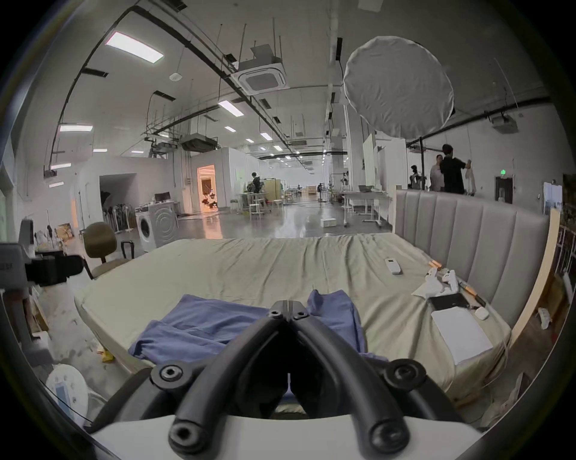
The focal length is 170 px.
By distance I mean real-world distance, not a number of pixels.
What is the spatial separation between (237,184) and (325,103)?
17.809 ft

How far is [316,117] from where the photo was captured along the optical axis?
22.528 feet

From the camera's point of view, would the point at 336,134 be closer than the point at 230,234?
No

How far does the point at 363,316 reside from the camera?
0.434 metres

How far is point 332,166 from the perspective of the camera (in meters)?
6.972

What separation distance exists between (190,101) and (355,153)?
681.0 centimetres

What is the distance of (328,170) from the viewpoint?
712.1 centimetres

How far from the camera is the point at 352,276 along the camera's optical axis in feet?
2.204

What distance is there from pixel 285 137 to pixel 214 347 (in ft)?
28.469

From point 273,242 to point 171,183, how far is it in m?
7.966

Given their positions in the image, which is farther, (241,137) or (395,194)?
(241,137)

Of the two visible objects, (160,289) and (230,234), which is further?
(230,234)

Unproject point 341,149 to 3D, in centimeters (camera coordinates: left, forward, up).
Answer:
(-238.5, 688.6, 365.0)

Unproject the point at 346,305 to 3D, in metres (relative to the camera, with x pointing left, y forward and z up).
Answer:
(-0.183, 0.479, -0.235)

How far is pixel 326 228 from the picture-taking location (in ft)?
11.416

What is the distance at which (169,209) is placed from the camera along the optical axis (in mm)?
2542

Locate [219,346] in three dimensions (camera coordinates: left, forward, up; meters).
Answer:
(0.175, 0.342, -0.295)

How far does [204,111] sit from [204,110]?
0.025 m

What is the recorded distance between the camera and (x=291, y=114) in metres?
7.015

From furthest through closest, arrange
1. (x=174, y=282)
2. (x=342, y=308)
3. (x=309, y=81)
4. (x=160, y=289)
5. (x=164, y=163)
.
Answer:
(x=164, y=163) > (x=309, y=81) > (x=174, y=282) > (x=160, y=289) > (x=342, y=308)

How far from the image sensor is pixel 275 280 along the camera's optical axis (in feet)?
2.282

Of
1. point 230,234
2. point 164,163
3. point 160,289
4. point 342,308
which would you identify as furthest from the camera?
point 164,163

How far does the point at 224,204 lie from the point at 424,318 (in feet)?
25.400
